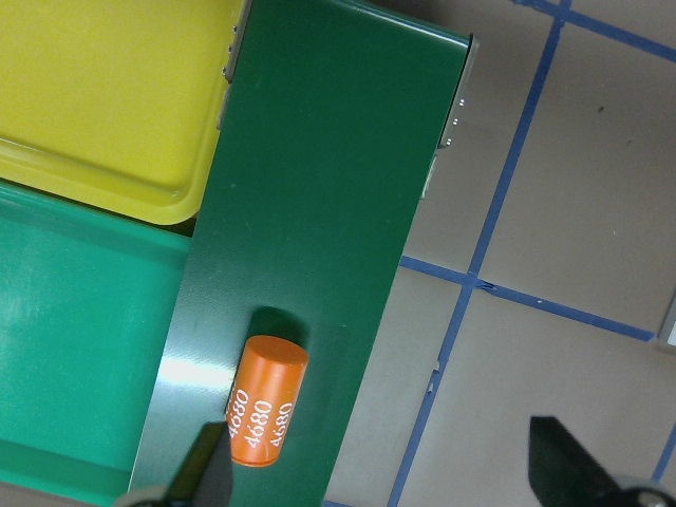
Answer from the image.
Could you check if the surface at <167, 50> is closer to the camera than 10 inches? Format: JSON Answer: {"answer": false}
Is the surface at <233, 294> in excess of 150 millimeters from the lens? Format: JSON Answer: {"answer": true}
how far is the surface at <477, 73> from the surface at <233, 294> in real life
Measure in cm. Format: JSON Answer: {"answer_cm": 26.9}
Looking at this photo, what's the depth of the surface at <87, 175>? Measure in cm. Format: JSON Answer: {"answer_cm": 39.0}
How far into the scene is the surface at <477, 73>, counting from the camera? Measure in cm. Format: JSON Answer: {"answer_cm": 41.1}
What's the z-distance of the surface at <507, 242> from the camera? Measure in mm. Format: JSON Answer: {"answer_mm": 436}
